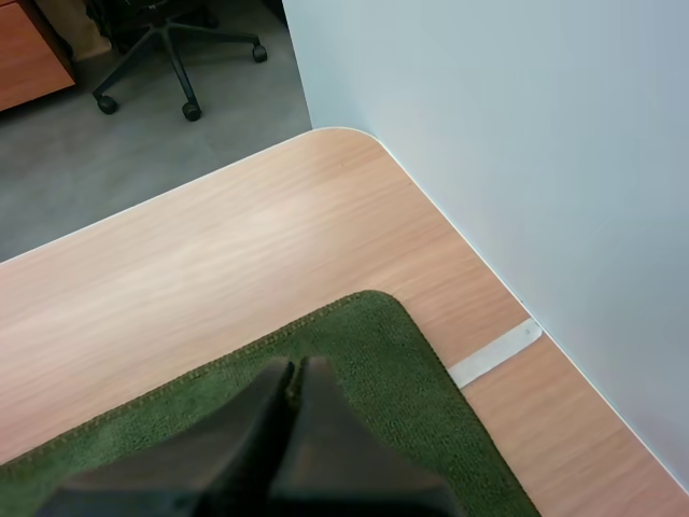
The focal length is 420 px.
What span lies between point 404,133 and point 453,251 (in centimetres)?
8.5

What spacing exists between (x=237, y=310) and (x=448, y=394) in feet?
0.427

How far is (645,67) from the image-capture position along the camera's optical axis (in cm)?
11.0

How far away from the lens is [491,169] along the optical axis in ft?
0.663

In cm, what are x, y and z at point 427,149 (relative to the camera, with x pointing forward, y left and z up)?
(25.4, -4.8, 6.9)

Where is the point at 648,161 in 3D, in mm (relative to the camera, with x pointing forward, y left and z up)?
(122, -89, 30)

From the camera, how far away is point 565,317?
20.4 centimetres

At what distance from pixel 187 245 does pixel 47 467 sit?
0.144 meters

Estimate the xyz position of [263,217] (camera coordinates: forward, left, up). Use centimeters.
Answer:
(28.9, 5.9, 3.1)

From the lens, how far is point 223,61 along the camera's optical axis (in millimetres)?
1688

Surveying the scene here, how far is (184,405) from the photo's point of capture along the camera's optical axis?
0.726ft

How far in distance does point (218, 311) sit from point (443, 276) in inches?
5.41

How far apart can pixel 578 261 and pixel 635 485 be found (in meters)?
0.106

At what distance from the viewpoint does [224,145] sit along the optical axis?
4.650 ft

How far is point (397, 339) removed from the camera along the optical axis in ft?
0.745

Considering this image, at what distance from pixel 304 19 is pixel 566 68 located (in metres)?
0.269

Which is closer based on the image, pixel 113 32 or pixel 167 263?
pixel 167 263

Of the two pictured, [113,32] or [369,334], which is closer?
[369,334]

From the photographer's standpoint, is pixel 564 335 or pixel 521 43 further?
pixel 564 335

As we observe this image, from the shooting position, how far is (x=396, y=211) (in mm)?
281

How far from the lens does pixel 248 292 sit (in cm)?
25.8

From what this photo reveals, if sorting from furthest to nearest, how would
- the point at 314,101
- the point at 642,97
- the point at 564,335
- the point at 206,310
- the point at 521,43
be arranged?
the point at 314,101 > the point at 206,310 > the point at 564,335 > the point at 521,43 > the point at 642,97

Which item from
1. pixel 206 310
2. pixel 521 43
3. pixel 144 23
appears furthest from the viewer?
pixel 144 23
